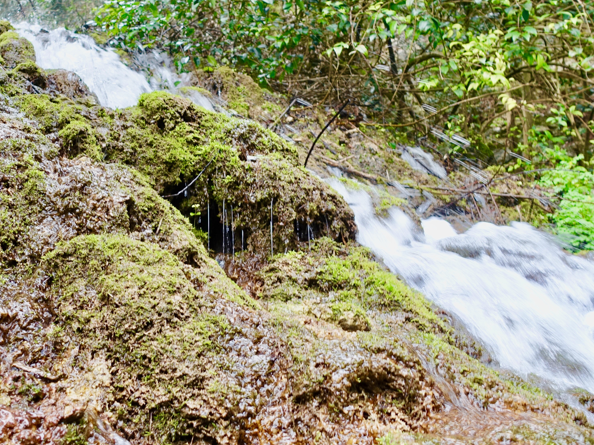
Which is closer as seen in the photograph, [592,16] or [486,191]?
[592,16]

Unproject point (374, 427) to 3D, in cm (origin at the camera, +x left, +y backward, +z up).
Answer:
(-27, -219, -77)

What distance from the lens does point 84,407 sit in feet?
6.46

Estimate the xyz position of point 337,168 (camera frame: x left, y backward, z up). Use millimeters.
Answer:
(-450, -6614, 656)

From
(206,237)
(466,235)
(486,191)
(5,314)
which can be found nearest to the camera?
(5,314)

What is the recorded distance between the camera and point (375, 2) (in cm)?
626

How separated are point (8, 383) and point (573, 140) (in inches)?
339

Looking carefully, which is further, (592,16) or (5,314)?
(592,16)

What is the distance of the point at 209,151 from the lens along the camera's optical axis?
3.67 meters

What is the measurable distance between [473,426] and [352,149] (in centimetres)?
556

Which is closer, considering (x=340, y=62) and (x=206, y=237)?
(x=206, y=237)

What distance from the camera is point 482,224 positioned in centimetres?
656

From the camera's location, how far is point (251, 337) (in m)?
2.40

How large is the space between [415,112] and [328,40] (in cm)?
184

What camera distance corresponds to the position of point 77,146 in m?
3.38

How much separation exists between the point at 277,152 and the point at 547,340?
2211 millimetres

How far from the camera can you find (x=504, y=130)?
9092mm

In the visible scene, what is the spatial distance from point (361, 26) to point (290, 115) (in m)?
1.51

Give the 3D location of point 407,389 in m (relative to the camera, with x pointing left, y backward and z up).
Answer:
(-0.42, -2.34, -0.67)

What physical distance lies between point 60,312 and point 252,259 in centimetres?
145

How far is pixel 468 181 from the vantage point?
8.53m

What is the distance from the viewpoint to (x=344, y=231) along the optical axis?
155 inches

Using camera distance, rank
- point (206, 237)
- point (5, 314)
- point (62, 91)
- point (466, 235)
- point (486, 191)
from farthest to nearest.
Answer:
point (486, 191) > point (466, 235) > point (62, 91) > point (206, 237) > point (5, 314)
